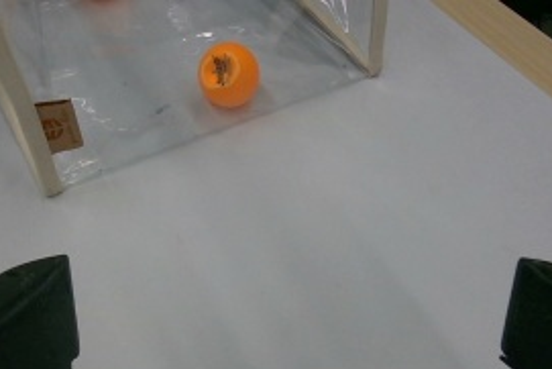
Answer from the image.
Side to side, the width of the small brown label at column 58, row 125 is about 0.6 inches.
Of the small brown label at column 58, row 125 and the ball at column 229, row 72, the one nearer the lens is the small brown label.
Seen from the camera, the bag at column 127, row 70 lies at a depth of 12.5 inches.
